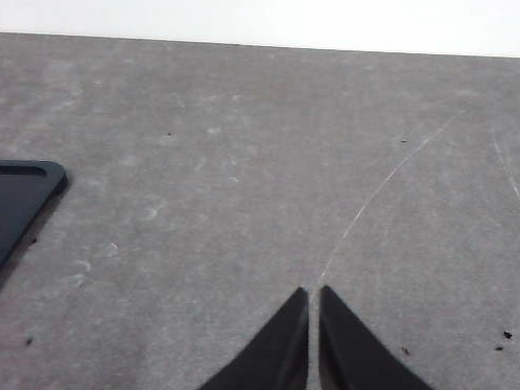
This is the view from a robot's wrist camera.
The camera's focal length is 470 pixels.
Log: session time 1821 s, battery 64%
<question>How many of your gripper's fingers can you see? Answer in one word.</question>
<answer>Two</answer>
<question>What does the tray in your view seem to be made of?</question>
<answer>The tray seems to be made of plastic.</answer>
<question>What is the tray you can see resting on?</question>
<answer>The tray is resting on a grey, scuffed flat surface.</answer>
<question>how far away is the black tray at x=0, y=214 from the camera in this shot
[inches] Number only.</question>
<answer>12.6</answer>
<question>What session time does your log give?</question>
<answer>The log gives a session time of 1821 s.</answer>
